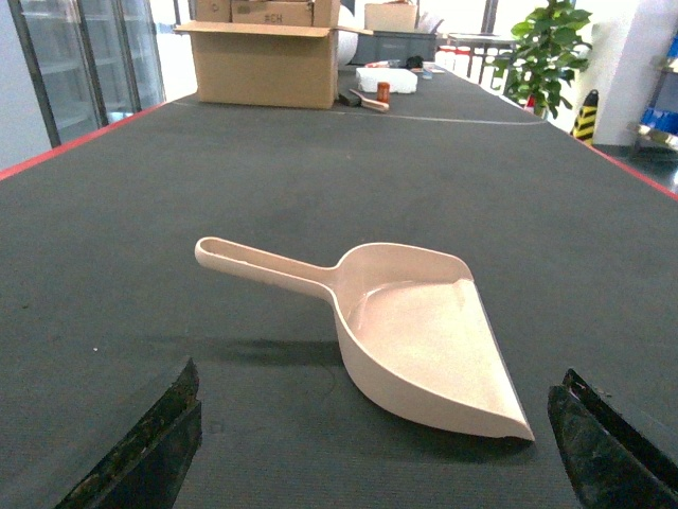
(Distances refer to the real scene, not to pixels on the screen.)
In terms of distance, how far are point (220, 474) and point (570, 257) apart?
528 mm

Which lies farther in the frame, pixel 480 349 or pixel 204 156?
pixel 204 156

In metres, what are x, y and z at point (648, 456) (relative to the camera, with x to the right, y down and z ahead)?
(0.052, 0.033, 0.072)

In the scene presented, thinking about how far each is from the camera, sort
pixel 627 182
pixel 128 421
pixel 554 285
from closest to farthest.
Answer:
1. pixel 128 421
2. pixel 554 285
3. pixel 627 182

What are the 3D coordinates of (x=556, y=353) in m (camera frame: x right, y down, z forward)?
(0.203, 0.086, 0.413)

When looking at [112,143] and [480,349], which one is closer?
[480,349]

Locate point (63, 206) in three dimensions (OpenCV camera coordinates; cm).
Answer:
(-45.4, -9.5, 67.0)

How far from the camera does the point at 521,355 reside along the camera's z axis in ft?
1.34

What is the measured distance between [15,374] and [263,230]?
0.34 m

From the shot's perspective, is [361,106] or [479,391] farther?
[361,106]

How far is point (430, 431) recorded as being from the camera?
326mm

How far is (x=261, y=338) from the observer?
0.41 metres

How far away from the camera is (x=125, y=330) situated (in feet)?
1.36

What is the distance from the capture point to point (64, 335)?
404mm

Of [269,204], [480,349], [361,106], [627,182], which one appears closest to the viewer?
[480,349]

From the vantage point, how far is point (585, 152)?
1.08 metres

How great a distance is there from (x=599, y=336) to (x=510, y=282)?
11.8 cm

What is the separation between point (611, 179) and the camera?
0.92m

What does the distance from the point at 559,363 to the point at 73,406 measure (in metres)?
0.42

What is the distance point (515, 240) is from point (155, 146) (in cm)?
80.9

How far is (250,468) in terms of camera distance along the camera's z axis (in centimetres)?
29.5

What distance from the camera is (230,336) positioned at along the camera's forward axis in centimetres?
41.5

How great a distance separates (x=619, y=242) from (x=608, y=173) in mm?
389
